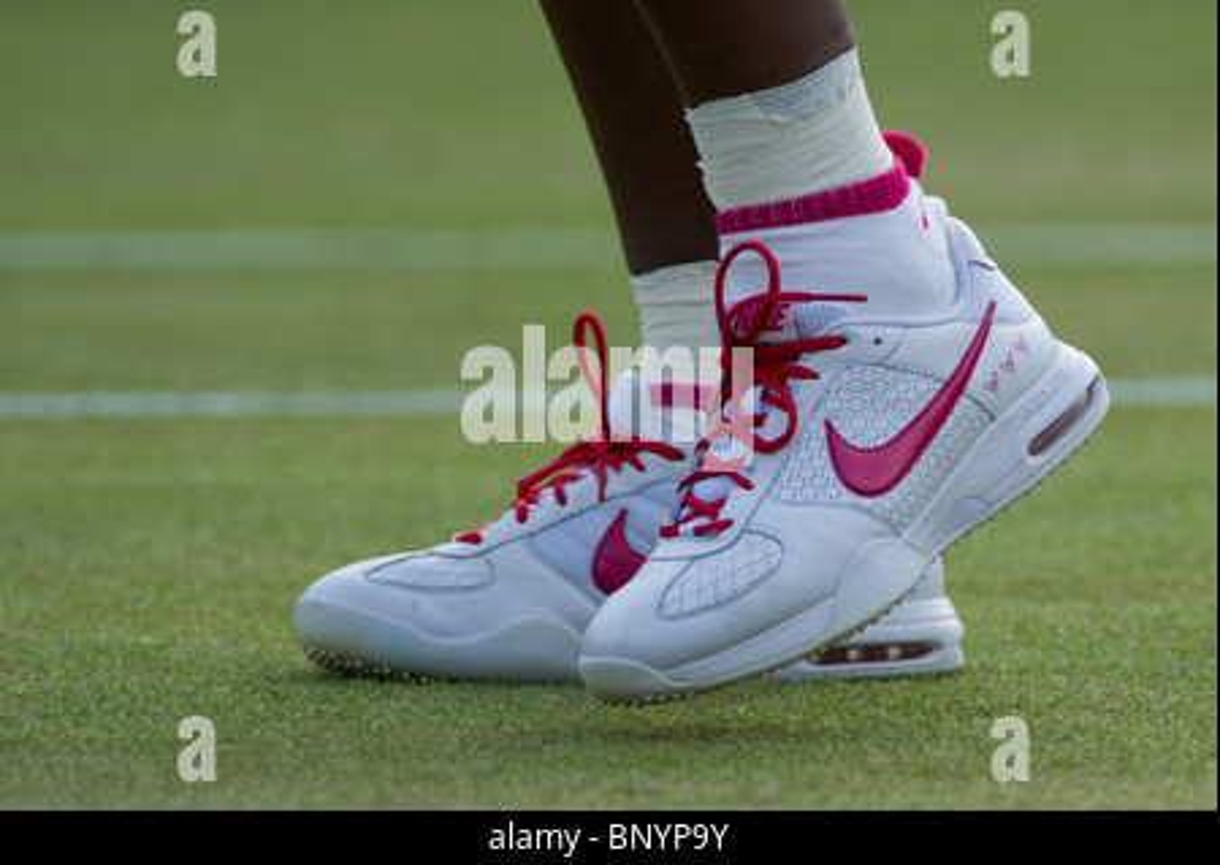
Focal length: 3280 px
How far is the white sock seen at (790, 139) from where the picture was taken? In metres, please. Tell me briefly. It's about 1.39 meters away.
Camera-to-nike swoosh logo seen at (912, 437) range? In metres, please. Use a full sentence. The nike swoosh logo seen at (912, 437) sits about 1.41 meters away.
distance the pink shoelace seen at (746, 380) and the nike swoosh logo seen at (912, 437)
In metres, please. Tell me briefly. Just about 0.08 meters.
